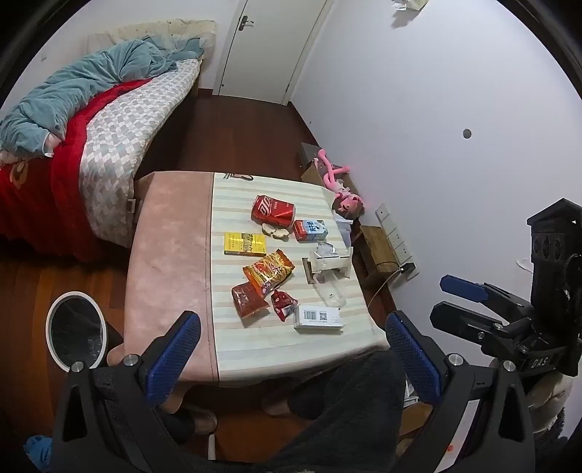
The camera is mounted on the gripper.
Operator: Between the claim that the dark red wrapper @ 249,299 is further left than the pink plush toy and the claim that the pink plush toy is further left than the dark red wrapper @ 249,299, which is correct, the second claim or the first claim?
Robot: the first claim
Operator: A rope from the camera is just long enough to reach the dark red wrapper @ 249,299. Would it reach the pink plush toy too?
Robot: no
